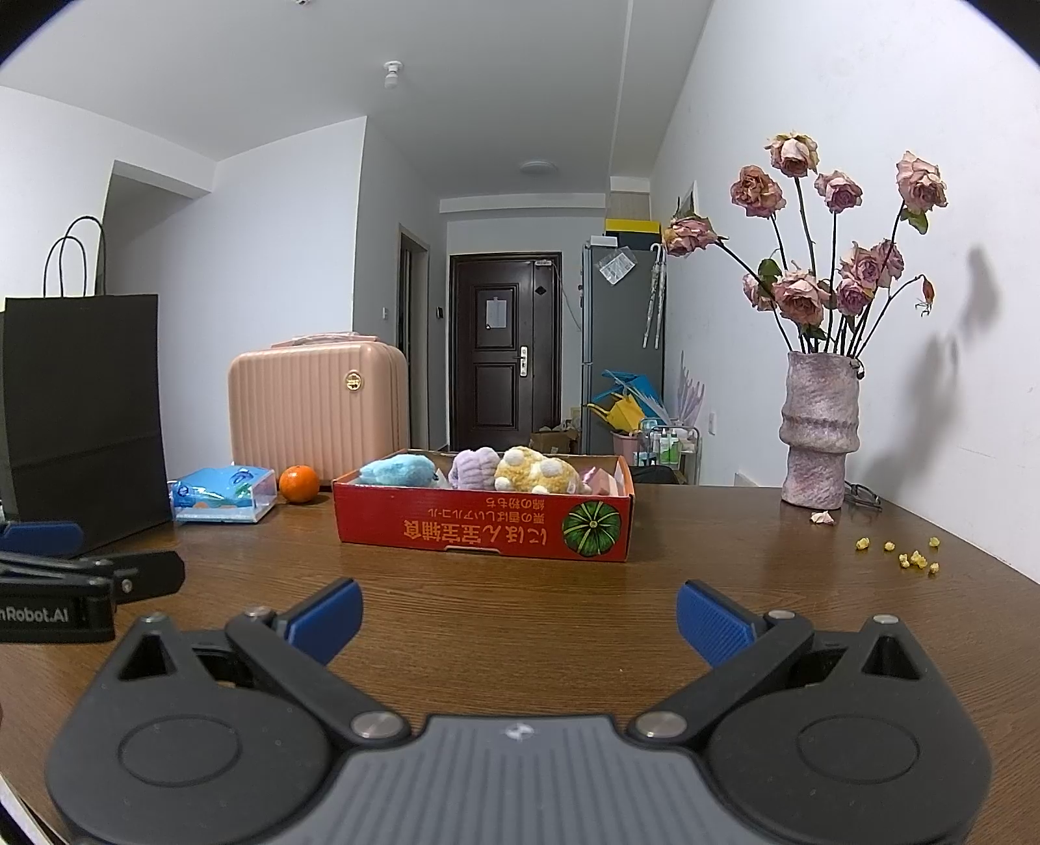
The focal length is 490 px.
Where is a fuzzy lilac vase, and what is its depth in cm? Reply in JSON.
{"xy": [821, 409], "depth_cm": 61.8}
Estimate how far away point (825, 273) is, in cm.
93.2
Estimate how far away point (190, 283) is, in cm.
285.8
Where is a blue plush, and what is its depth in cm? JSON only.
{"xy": [402, 470], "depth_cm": 54.4}
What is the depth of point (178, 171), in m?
2.319
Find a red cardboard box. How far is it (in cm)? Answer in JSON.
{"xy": [406, 517], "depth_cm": 51.0}
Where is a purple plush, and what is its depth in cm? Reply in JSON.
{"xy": [471, 467], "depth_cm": 56.1}
